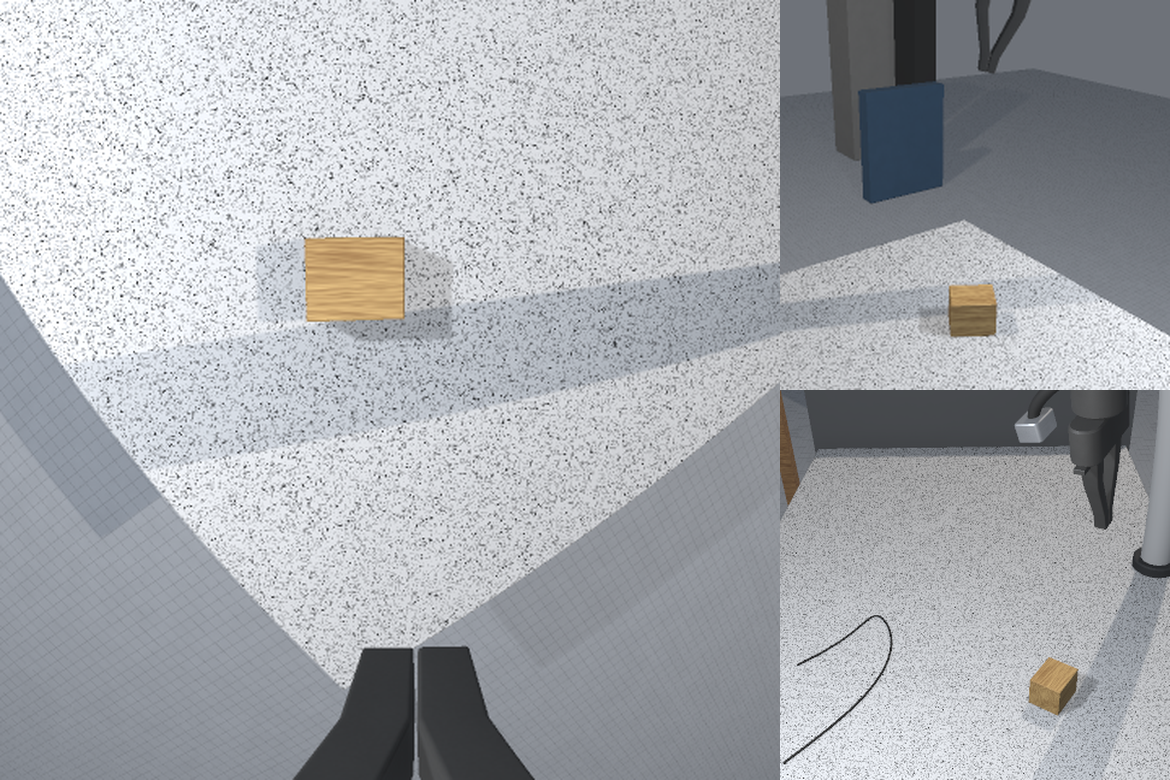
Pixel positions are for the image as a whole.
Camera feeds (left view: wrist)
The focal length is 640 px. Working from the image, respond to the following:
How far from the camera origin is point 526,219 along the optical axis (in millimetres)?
431

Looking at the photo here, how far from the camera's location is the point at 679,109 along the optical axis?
0.425 m

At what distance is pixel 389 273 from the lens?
1.242 feet

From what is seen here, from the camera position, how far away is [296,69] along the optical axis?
0.385 meters

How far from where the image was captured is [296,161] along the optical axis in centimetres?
40.1

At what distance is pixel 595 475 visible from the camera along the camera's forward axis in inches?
19.22

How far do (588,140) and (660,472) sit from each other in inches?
10.83

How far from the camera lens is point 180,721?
1288 mm

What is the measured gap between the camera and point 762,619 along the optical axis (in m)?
1.470

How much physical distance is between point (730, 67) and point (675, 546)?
1191 millimetres

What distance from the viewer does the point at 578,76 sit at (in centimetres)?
41.0

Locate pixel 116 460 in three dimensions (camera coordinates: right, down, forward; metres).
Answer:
(-0.520, 0.133, 1.126)

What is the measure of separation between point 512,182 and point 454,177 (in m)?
0.042

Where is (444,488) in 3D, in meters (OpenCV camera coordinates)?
(0.041, 0.074, 0.472)

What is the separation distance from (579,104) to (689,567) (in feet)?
4.243

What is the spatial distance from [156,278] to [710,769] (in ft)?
7.029

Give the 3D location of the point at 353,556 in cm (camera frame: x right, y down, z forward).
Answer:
(-2.9, 12.8, 47.6)
